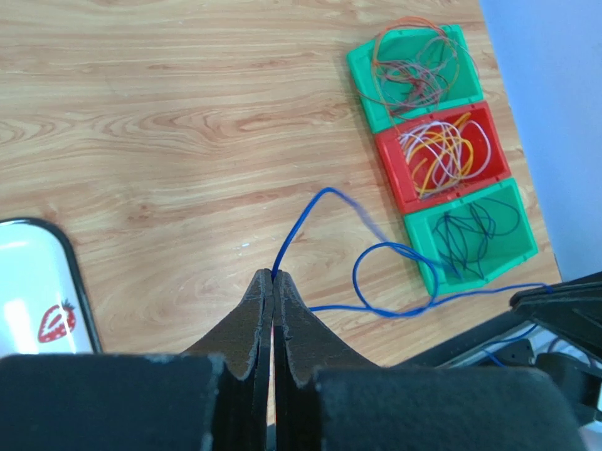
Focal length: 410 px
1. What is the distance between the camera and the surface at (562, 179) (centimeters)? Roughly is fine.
Estimated at 80 cm.
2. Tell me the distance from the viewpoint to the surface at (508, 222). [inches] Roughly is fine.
25 in or so.
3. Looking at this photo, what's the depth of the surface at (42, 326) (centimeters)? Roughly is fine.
The depth is 38 cm.
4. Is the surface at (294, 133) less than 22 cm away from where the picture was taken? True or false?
False.
